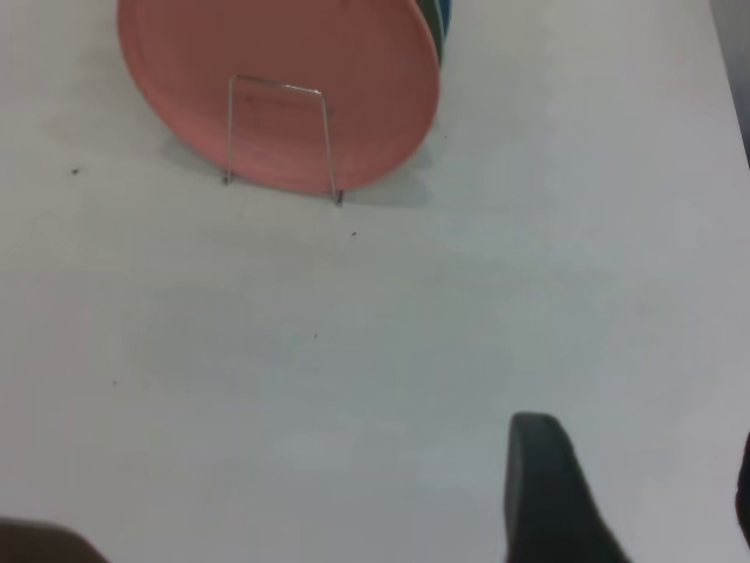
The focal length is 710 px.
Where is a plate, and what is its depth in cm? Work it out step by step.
Location: (176, 70)
Opposite edges: (147, 101), (437, 101)
Size in the image = 437 − 147 = 290 px
True size ≈ 19.9 cm
Distance = focal length × true size ÷ size in the image = 710 × 19.9 ÷ 290 = 48.7 cm
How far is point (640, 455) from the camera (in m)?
0.45
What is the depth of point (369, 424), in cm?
44.7
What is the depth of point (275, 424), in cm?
44.1
